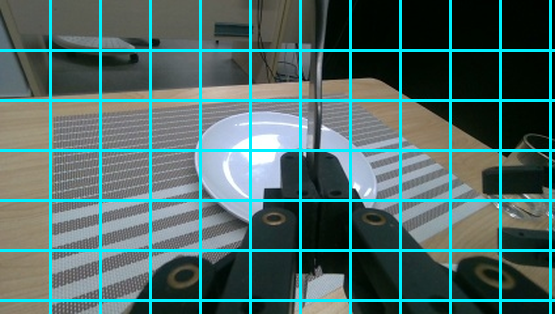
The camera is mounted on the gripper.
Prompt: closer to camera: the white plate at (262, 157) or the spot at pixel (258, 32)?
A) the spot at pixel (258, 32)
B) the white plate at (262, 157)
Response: B

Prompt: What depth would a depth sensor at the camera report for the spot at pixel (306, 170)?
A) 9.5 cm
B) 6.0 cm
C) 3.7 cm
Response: A

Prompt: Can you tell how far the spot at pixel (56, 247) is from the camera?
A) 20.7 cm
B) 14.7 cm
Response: A

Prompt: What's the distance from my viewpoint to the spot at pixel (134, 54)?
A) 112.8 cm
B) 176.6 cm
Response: B

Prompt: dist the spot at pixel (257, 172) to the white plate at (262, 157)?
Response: 2.6 cm

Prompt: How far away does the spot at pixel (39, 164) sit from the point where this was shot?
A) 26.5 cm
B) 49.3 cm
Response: A

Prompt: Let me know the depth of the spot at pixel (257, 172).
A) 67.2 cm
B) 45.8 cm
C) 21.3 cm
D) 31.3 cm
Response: D

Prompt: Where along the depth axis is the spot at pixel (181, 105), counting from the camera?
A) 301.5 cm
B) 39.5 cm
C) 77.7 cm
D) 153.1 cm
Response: B

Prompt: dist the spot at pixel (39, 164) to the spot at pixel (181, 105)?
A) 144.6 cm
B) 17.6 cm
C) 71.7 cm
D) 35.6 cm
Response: B

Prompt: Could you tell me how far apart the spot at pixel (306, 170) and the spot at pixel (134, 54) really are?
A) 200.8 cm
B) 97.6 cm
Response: A

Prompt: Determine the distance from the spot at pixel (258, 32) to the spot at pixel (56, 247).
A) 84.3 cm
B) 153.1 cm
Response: B

